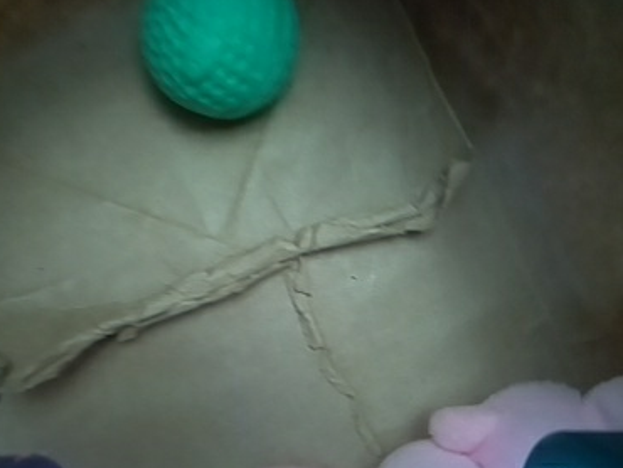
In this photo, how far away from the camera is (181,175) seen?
15.5cm

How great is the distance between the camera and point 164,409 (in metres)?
0.147

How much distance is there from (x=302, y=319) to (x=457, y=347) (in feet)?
0.146

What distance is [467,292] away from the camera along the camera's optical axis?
15.9cm

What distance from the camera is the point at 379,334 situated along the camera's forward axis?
155mm

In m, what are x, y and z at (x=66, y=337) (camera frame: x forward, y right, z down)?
(0.137, -0.063, 0.026)

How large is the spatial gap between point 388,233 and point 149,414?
0.083 m

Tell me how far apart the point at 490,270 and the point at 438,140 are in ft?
0.129

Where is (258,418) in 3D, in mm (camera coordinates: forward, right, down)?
(149, -14, 51)

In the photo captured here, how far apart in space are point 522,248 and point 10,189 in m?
0.143

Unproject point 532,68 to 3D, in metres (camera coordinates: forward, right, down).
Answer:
(0.144, 0.055, -0.041)

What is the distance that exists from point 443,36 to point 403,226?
5.4 cm

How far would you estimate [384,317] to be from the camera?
0.156 meters

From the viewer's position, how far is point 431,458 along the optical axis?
12.9 cm

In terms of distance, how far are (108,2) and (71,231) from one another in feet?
0.218

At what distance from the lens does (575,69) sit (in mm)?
132

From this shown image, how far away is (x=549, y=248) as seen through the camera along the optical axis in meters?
0.156

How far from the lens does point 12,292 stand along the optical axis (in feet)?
0.469
